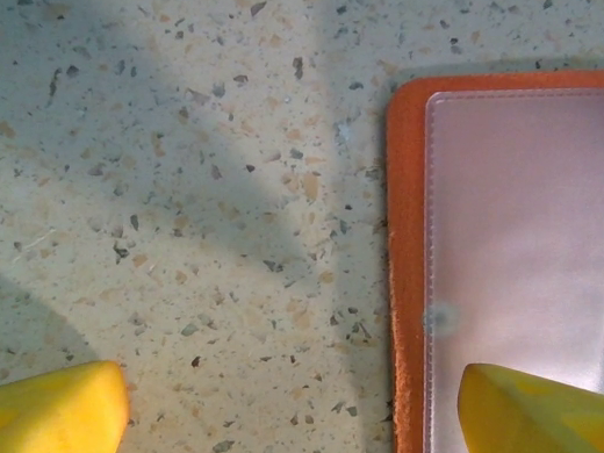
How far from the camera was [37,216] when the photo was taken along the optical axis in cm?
8.6

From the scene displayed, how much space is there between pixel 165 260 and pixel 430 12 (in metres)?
0.077

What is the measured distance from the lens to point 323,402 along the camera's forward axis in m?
0.101

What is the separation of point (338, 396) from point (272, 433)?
17 millimetres

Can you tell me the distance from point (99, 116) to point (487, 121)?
8.3 centimetres

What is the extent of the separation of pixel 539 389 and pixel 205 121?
79 millimetres

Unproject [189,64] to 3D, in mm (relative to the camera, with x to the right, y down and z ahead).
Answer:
(-22, -32, 89)

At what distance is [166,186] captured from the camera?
0.090m

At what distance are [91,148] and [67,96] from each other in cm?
1.1

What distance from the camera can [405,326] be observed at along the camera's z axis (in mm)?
102

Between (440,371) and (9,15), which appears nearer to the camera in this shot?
(9,15)

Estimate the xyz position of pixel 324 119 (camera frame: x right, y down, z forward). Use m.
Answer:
(0.005, -0.023, 0.095)

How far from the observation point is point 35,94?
0.276ft

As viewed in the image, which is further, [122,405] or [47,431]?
[122,405]

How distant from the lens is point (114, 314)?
9.1cm

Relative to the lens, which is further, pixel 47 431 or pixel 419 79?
pixel 419 79

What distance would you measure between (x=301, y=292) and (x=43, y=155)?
59 mm

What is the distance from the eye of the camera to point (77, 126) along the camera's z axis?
0.283ft

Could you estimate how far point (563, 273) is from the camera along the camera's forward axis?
0.357ft

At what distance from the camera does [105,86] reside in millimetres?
87

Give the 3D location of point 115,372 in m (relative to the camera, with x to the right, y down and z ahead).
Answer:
(-0.038, 0.029, 0.089)
